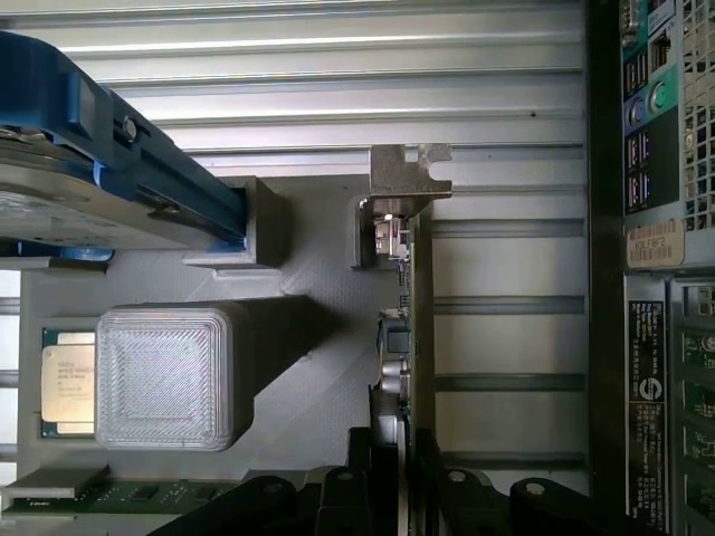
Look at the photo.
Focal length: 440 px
Not the pixel distance, the real one: how far is the square processor chip located at (x=67, y=380) from the memory stick located at (x=112, y=491) in metres? No need to be exact.
=> Around 0.06 m.
Not the pixel distance, the real one: how far is pixel (x=247, y=280) from pixel (x=250, y=158) in metres? No need to be exact.
=> Around 0.07 m.
Not the pixel distance, the real one: how far is pixel (x=53, y=242) from pixel (x=453, y=335) in metres? No need to be exact.
=> Around 0.20 m.
Not the pixel distance, the real one: how far is pixel (x=639, y=439) from pixel (x=217, y=60) in metres? No need to be exact.
=> Around 0.29 m.
For pixel (x=101, y=245) and pixel (x=217, y=60), whose distance to the camera is larger?
=> Pixel (x=217, y=60).
What is the depth value of the memory stick located at (x=112, y=491) in metres? No need to be exact.
=> Around 0.21 m.
I want to know how far the square processor chip located at (x=67, y=380) is from the camera. (in metres) No need to be exact.
=> Around 0.21 m.
Pixel (x=453, y=335) is less than 0.4 m from camera, true?
=> Yes.
